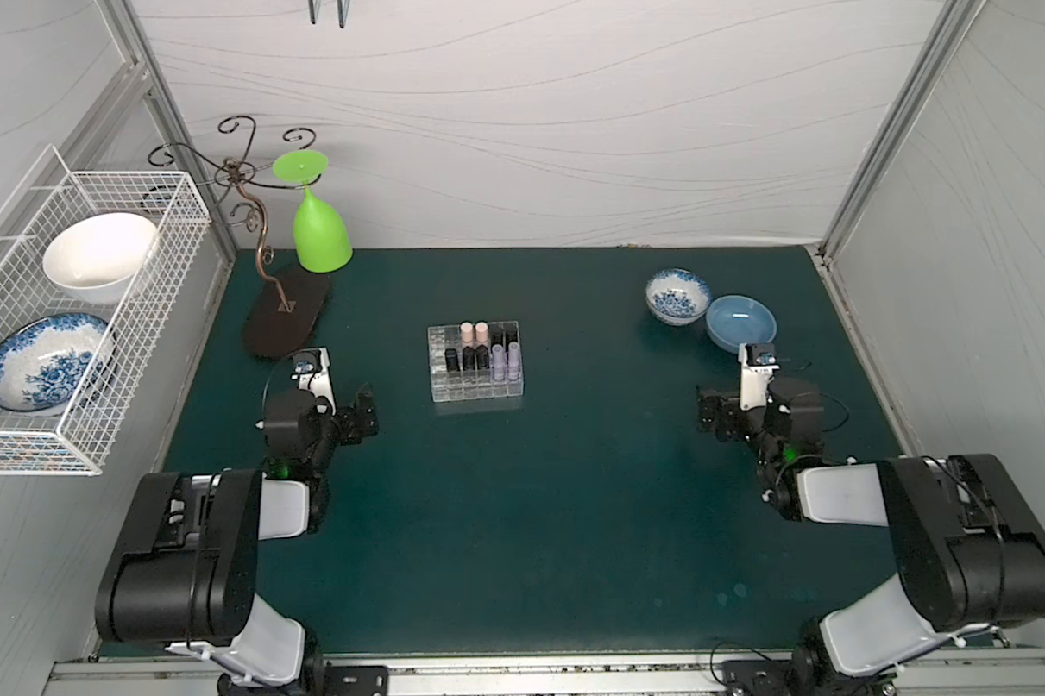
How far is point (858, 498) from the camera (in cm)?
60.4
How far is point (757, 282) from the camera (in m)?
1.195
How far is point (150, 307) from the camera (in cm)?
68.6
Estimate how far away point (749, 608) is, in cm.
82.6
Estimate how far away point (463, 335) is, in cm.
98.8
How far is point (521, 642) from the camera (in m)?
0.786
